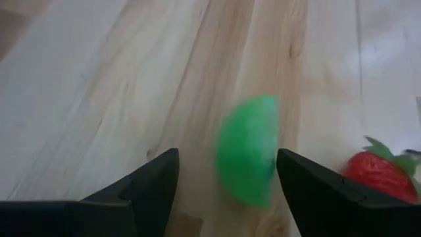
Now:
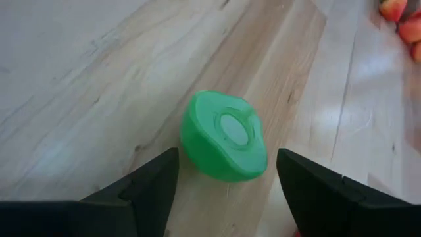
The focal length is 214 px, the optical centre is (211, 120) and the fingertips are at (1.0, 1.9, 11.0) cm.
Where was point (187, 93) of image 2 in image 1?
[180, 87]
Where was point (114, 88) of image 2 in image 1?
[112, 107]
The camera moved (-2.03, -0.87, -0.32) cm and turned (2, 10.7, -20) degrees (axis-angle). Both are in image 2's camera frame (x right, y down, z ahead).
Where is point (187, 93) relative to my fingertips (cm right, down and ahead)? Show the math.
Match in image 1: (180, 87)
Lens distortion: small
With the camera's turn undone = (180, 87) rotated by (-2, -10.7, 20) degrees = (151, 77)
Shift in x = 151 - 187 = -36 px
Pixels from centre = 151 - 211 = -60 px
Depth = (focal length * move right - pixels from centre * move ahead) / shift = (214 * (-2.03) - (-60) * (-0.32)) / (-36) = (-434.42 - 19.2) / (-36) = -453.62 / (-36) = 12.6 cm
Right of the camera = (x - centre x) * depth / focal length = (187 - 211) * 12.6 / 214 = -1.4 cm
Down from the camera = (y - centre y) * depth / focal length = (93 - 120) * 12.6 / 214 = -1.6 cm
From the fingertips = (right, down, depth) - fingertips = (-1.4, -1.6, 12.6) - (1.0, 1.9, 11.0) = (-2.4, -3.5, 1.6) cm
Is that point where the fingertips would close? no
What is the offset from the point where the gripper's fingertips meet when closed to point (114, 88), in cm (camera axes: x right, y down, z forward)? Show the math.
Match in image 1: (112, 107)
Lens distortion: small
With the camera's turn undone = (112, 107) rotated by (-2, -10.7, 20) degrees = (70, 69)
Shift in x = 70 - 114 = -44 px
Pixels from centre = 70 - 211 = -141 px
Depth = (focal length * move right - pixels from centre * move ahead) / shift = (214 * (-2.03) - (-141) * (-0.32)) / (-44) = (-434.42 - 45.12) / (-44) = -479.54 / (-44) = 10.9 cm
Right of the camera = (x - centre x) * depth / focal length = (114 - 211) * 10.9 / 214 = -4.9 cm
Down from the camera = (y - centre y) * depth / focal length = (88 - 120) * 10.9 / 214 = -1.6 cm
From the fingertips = (right, down, depth) - fingertips = (-4.9, -1.6, 10.9) - (1.0, 1.9, 11.0) = (-5.9, -3.5, -0.1) cm
Is that point where the fingertips would close? no
